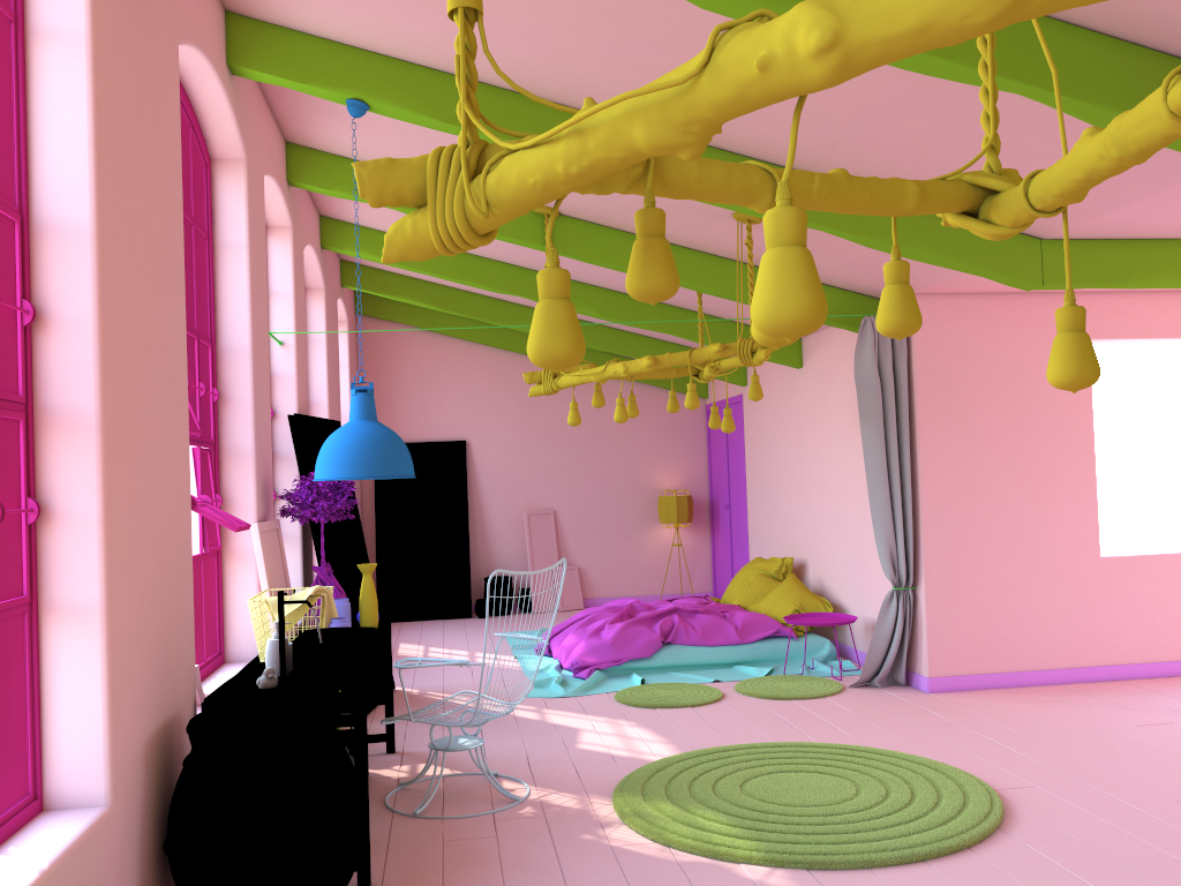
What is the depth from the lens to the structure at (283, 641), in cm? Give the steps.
Opposite edges: (283, 591), (284, 678)
True span across the view ~ 39.2 cm
Span in pixels = sqrt((284 - 283)**2 + (678 - 591)**2) = 87 px
Focal length ~ 1020 px
Distance = focal length * true span / span in pixels = 1020 * 39.2 / 87 = 459.6 cm
